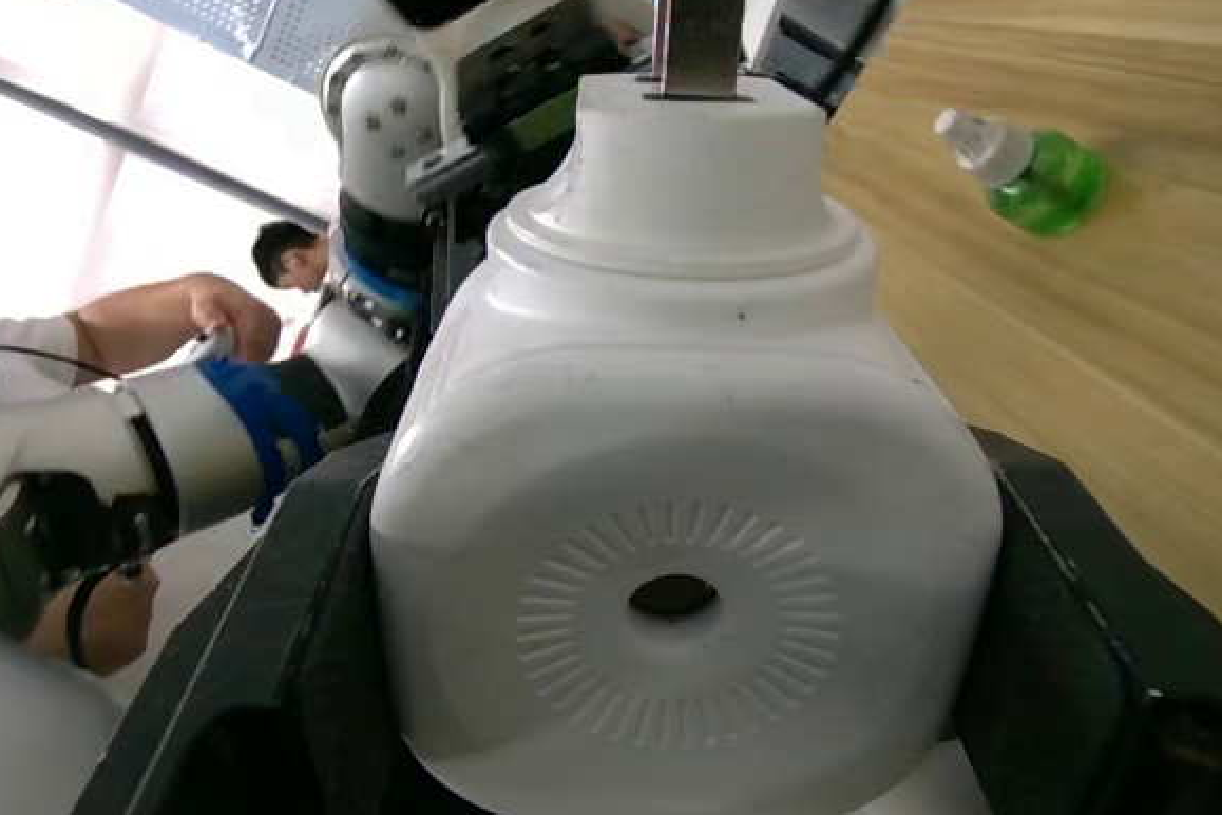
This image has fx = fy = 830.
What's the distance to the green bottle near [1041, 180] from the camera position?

36.0 centimetres.

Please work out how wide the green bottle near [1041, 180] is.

4.1 centimetres.

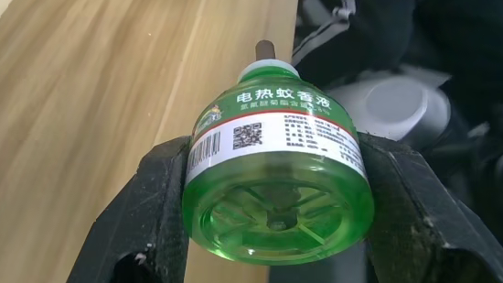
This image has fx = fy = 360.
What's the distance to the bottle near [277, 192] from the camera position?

7.2 centimetres.

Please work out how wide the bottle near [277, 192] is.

4.6 centimetres.

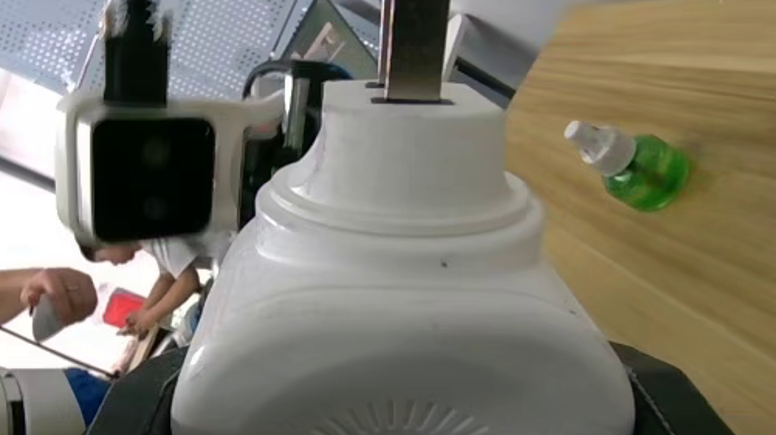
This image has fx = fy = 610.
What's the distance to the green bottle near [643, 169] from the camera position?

37.0 centimetres.

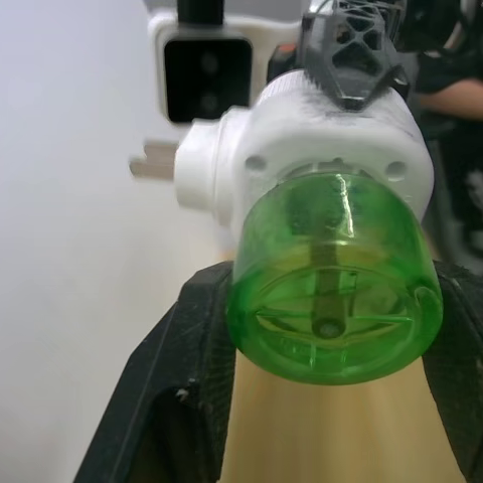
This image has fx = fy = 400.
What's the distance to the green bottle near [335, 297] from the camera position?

7.2 centimetres.

